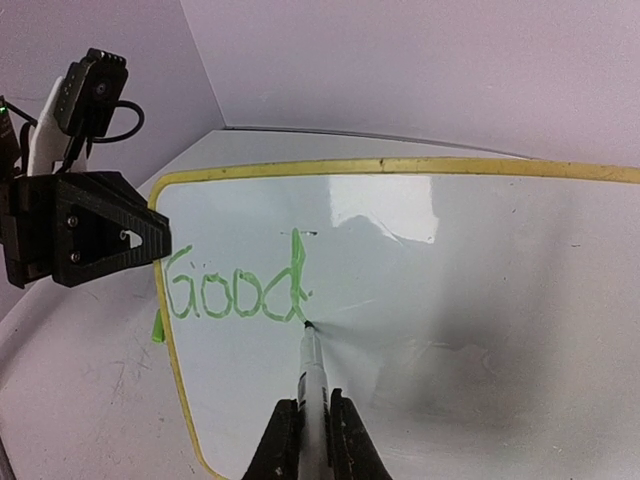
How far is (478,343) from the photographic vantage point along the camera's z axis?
0.119 m

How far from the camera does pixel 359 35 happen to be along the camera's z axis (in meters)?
0.498

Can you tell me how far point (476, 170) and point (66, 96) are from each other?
0.701ft

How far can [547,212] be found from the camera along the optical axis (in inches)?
3.95

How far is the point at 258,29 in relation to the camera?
23.33 inches

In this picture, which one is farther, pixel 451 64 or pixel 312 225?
pixel 451 64

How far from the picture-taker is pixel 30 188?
14.6 cm

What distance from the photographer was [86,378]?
32.3 cm

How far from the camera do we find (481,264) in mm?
113

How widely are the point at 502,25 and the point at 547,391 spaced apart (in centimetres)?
46.3

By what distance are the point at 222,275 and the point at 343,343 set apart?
0.064m

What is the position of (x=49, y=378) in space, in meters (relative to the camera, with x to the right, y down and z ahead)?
(-0.337, 0.180, 0.331)

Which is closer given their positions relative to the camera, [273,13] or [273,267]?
[273,267]

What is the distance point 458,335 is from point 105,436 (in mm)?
339

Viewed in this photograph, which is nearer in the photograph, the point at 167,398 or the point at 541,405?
the point at 541,405

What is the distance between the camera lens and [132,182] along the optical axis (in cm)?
67.6

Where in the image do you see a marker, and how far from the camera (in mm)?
(311, 360), 120 mm

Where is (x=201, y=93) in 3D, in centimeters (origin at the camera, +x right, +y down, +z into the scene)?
(-26.9, -35.6, 76.8)
